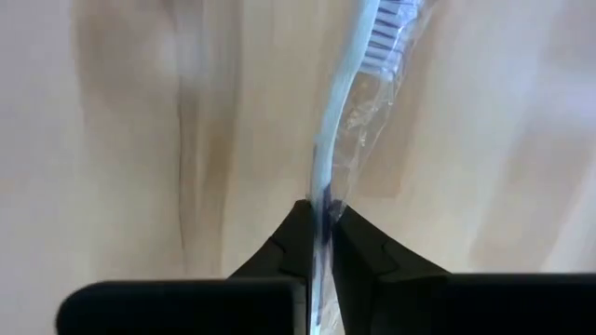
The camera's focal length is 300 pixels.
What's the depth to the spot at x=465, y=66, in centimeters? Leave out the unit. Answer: 12.1
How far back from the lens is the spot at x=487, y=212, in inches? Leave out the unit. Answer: 5.6
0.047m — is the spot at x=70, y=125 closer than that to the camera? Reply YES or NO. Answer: NO.
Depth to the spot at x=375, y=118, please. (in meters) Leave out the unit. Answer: 0.124
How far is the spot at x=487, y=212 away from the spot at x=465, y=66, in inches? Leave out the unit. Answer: 2.8
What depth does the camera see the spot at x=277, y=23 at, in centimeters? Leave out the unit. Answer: 11.0
